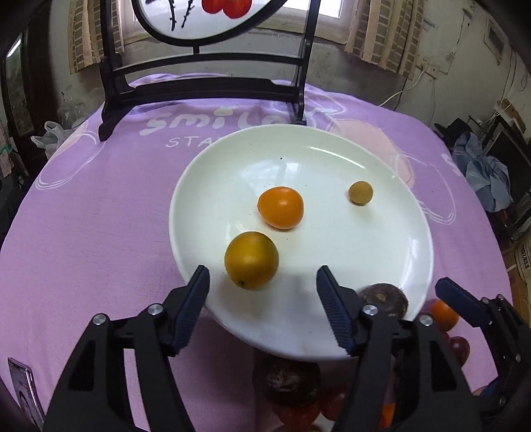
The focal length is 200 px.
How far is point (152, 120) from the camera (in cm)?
28.4
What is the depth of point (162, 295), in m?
0.142
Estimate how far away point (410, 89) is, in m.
0.686
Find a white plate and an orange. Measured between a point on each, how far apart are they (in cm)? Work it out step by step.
White plate: pixel (382, 240), depth ~ 18.7 cm
Orange: pixel (281, 206), depth ~ 16.6 cm
Offset across the image ~ 11.6 cm
Depth offset = 18.7 - 16.6 = 2.1 cm
Total distance = sqrt(offset across the image**2 + depth offset**2) = sqrt(11.6**2 + 2.1**2) = 11.8 cm
